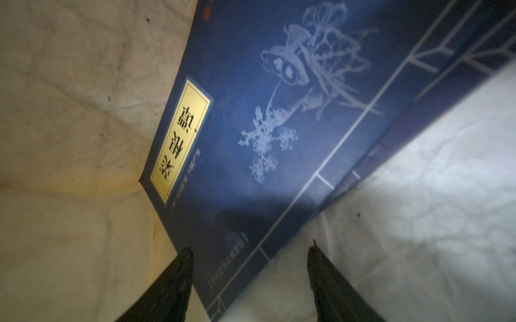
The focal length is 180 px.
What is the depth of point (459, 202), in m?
0.074
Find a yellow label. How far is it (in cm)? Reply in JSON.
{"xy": [192, 106], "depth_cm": 12.9}
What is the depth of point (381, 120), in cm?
6.7
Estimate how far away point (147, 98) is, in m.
0.140
